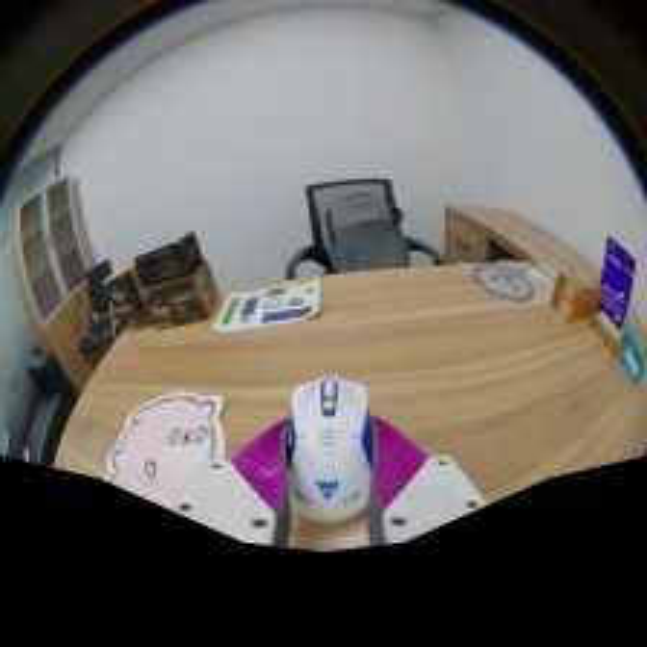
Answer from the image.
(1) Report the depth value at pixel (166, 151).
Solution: approx. 114 cm
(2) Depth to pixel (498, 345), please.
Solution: approx. 30 cm
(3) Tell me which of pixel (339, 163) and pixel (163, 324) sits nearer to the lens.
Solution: pixel (163, 324)
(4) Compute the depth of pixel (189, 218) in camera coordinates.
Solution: approx. 145 cm
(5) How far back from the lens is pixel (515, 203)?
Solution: approx. 131 cm
